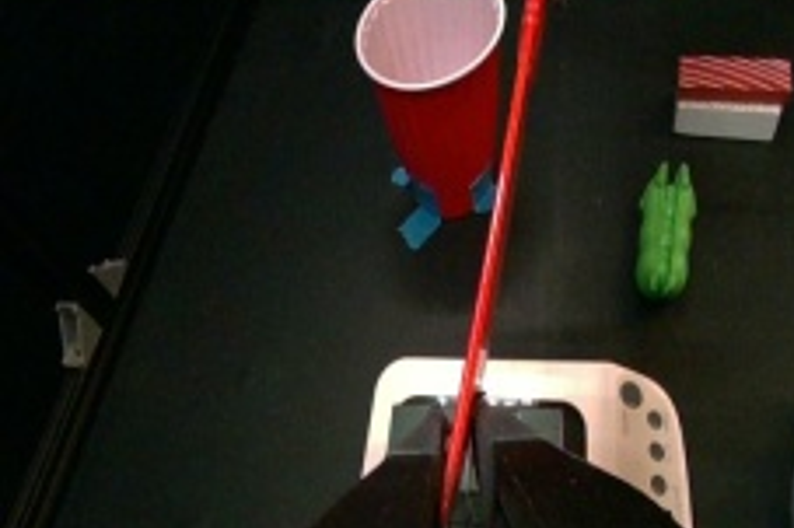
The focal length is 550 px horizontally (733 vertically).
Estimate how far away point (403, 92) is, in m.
0.343
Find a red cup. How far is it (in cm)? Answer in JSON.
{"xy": [431, 43], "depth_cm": 40.8}
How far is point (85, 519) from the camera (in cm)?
38.1
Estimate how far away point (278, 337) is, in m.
0.411
